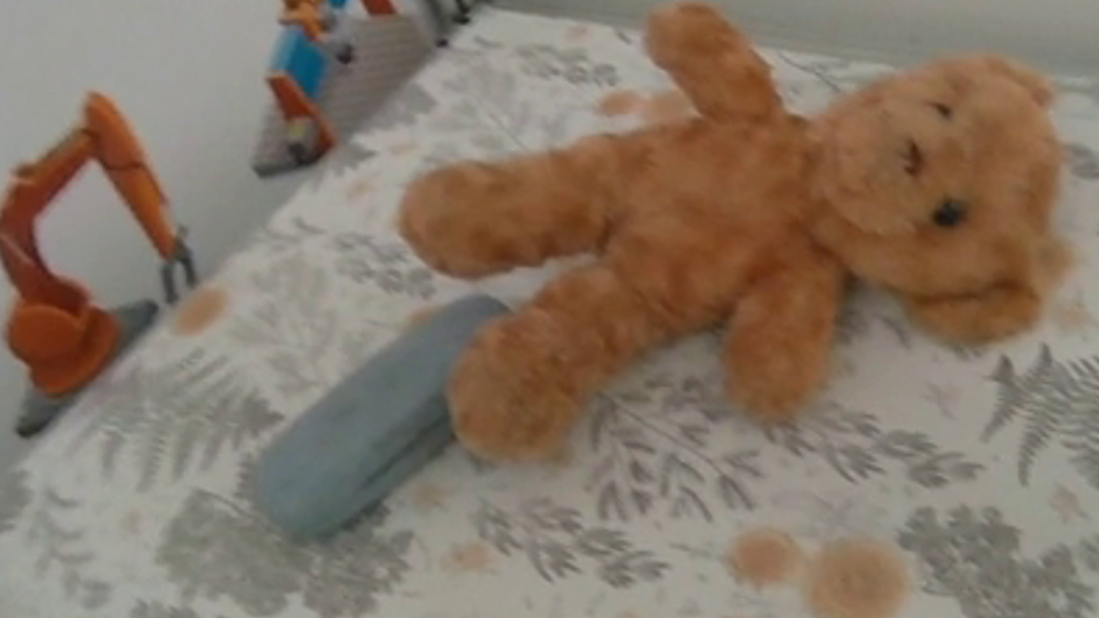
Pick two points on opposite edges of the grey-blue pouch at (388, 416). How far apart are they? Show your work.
Physical size: about 6.0 cm
Endpoints: (352, 374), (426, 460)
Apparent size = sqrt((426 - 352)^2 + (460 - 374)^2) = 113 px
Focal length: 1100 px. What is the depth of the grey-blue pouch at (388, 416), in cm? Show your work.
Distance = focal length * physical size / apparent size = 1100 * 6.0 / 113 = 58.4 cm
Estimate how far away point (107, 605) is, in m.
0.565
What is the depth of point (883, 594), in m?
0.450
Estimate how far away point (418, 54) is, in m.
0.925
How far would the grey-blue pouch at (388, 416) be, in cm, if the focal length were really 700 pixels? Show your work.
Distance = focal length * physical size / apparent size = 700 * 6.0 / 113 = 37.2 cm
